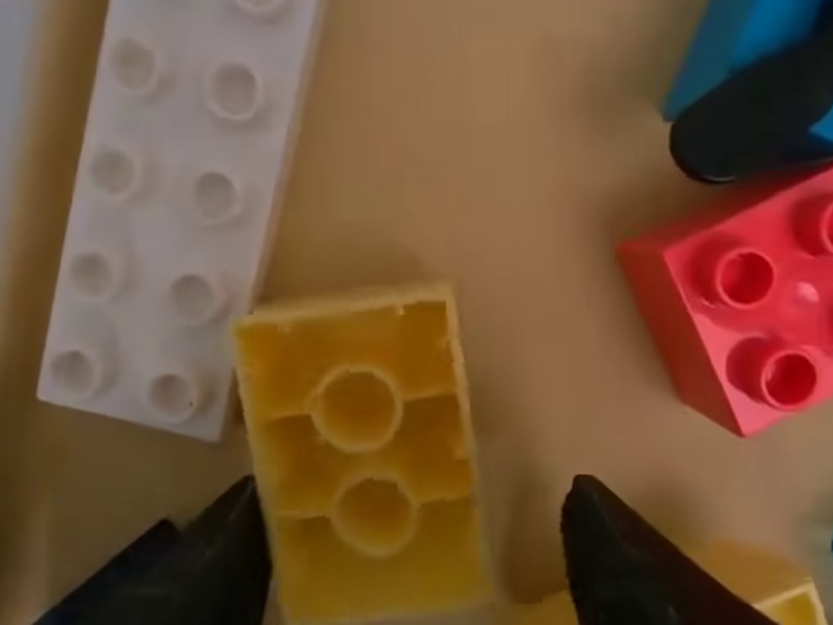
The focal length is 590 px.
1. On which side should I place a label so it stays clear of the propeller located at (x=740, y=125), left or right?
a) left
b) right
a
2. Sliding a ruler held flat across the picture from its bottom edge upward, which of the yellow block located at (x=767, y=580) or the red block located at (x=756, y=291) does the ruler reach first?
a) the red block
b) the yellow block
b
3. Reading the picture as a north-up map, is the yellow block located at (x=767, y=580) further south than the square block located at (x=353, y=380)?
a) yes
b) no
a
4. Moving from the square block located at (x=353, y=380) to the propeller, does the horizontal pixel coordinate increase?
a) yes
b) no
a
5. If I put my fingers on the left side of the yellow block located at (x=767, y=580), from the camera's view, are they between the yellow block located at (x=767, y=580) and the square block located at (x=353, y=380)?
a) no
b) yes
b
6. Which half, bottom or top, does the yellow block located at (x=767, y=580) occupy after the frame is given a three-quarter turn clockwise?
a) bottom
b) top
b
